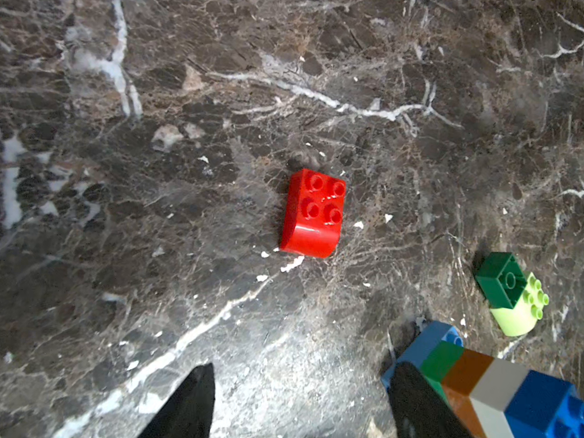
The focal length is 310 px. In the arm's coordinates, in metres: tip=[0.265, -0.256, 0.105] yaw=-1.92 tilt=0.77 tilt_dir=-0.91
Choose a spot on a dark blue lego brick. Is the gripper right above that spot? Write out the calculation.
Dark blue lego brick: at (548, 416)
Where the gripper would land: (225, 321)
Error right in the image ~ 0.130 m
Error up in the image ~ -0.037 m
Image right, in the arm's axes = (cos(yaw), sin(yaw)) = (cos(-1.92), sin(-1.92)) = (-0.342, -0.940)
Image up, in the arm's axes = (-sin(yaw), cos(yaw)) = (0.940, -0.342)
Move = error right * image right + error up * image up = 0.130 * (-0.342, -0.940) + (-0.037) * (0.940, -0.342) = (-0.079, -0.110) m
Goal = tip + move = (0.265, -0.256) + (-0.079, -0.110) = (0.186, -0.366) m
Distance to move = sqrt((-0.079)**2 + (-0.110)**2) = 0.135 m
Lined up (within 0.02 m)? 0.135 >= 0.02, so no
